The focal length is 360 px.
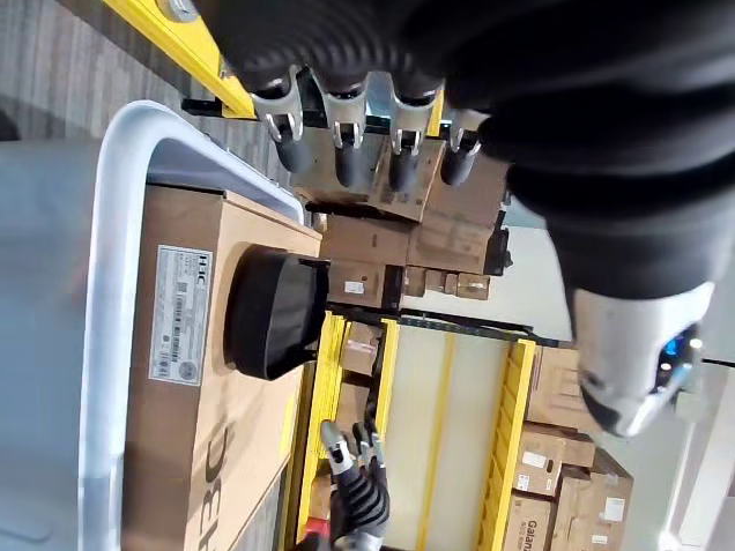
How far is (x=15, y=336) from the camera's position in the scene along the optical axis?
30.9 cm

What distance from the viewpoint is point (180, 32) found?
2.158 ft

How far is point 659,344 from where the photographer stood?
78mm

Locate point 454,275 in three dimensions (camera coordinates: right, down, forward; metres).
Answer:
(0.468, 0.004, 1.898)

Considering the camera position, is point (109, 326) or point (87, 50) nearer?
point (109, 326)

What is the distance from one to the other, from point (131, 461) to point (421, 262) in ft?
5.209

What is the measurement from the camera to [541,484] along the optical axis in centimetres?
162.3

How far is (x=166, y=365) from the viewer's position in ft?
1.020

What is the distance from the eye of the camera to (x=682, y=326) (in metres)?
0.075

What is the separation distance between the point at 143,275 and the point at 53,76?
23.87 inches

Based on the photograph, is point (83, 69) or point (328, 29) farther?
point (83, 69)

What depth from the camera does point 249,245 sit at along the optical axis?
0.363 meters

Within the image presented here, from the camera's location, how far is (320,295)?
19.28 inches

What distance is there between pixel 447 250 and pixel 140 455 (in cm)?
161.6

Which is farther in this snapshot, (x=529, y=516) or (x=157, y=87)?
(x=529, y=516)

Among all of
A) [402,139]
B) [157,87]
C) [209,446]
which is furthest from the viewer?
[157,87]

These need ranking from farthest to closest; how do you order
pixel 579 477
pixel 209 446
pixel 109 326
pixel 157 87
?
pixel 579 477 > pixel 157 87 > pixel 209 446 > pixel 109 326

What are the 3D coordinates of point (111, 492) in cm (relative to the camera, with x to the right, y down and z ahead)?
(-21.0, 17.9, 29.1)

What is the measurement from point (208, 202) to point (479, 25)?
30.2 centimetres

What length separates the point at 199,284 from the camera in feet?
1.026

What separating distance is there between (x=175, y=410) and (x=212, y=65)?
0.695m

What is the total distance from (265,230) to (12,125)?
543 mm

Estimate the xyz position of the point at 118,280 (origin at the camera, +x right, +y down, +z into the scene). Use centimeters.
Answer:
(-19.7, 0.4, 29.2)
